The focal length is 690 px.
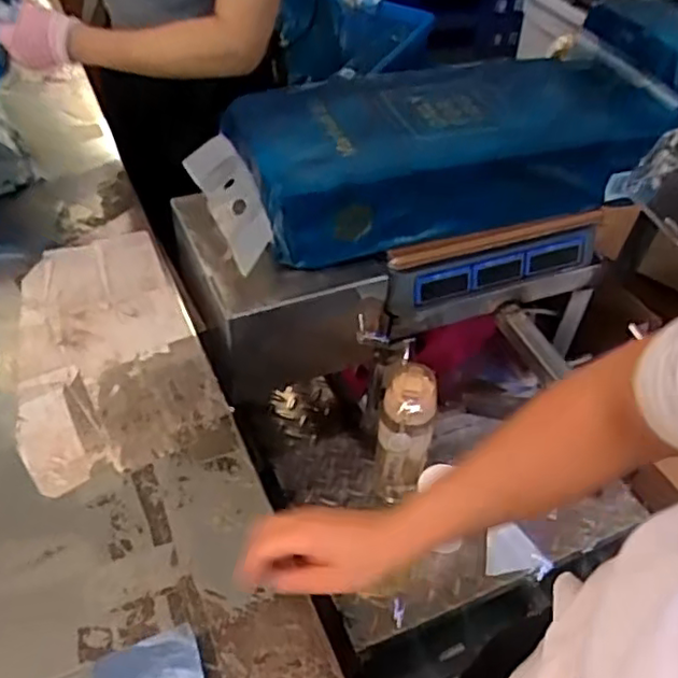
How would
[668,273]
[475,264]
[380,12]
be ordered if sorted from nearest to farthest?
[475,264], [668,273], [380,12]

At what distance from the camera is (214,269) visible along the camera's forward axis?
0.772m

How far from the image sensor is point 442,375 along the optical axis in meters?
1.154

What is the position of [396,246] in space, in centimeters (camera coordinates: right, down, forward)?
(6.9, -10.9, 82.2)

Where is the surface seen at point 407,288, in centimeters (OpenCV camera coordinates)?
(8.4, -6.1, 84.5)

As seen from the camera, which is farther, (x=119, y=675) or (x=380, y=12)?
(x=380, y=12)

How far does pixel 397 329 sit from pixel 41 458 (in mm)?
430

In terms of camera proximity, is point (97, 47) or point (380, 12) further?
point (380, 12)

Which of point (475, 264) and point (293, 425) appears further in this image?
point (293, 425)

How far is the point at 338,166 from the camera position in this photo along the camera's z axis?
0.754m

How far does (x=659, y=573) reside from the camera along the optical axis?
267mm

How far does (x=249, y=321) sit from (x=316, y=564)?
12.54 inches

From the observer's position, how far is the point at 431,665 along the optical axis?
1185 millimetres

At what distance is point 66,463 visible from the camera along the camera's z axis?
68.7 centimetres

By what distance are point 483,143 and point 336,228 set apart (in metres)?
0.204

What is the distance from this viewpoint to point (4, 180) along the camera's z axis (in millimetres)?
983

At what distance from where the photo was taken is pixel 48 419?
2.367 ft

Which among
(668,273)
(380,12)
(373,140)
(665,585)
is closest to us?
(665,585)

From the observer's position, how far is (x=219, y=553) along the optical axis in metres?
0.633

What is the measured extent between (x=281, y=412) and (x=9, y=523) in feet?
1.697

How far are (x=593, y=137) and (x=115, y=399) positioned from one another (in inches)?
26.50

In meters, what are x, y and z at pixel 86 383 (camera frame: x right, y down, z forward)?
(-0.273, 0.049, 0.752)

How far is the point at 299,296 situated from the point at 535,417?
0.381 metres
